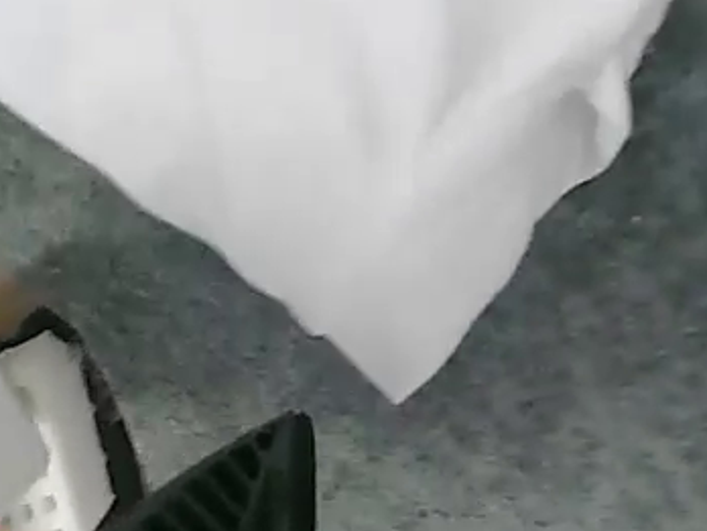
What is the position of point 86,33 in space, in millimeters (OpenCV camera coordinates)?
(-51, -44, 178)

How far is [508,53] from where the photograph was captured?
15.3cm

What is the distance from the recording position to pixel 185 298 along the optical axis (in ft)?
0.658

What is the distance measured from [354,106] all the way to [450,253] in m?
0.032

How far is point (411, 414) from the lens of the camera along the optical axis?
0.200 meters

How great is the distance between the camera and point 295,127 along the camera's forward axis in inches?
6.78

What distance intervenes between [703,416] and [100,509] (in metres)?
0.148

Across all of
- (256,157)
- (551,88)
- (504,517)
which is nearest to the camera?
(551,88)

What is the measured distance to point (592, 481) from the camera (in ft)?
0.636

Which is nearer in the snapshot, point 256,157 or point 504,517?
point 256,157

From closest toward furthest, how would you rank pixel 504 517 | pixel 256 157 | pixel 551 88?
pixel 551 88 < pixel 256 157 < pixel 504 517

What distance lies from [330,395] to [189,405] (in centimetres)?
3.6

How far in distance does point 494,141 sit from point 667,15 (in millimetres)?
34

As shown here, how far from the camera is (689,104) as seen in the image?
151 mm

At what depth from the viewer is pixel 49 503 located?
0.225 metres

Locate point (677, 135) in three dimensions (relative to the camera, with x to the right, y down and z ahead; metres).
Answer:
(0.055, -0.022, 0.154)

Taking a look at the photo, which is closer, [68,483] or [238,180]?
[238,180]

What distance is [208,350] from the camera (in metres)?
0.207

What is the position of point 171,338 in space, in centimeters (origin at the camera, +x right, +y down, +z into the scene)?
(-4.1, 1.6, 20.7)

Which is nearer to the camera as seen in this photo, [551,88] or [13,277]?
[551,88]

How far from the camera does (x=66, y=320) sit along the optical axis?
21.1cm

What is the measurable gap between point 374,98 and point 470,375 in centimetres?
6.2

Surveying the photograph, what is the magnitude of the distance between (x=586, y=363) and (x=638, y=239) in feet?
0.096
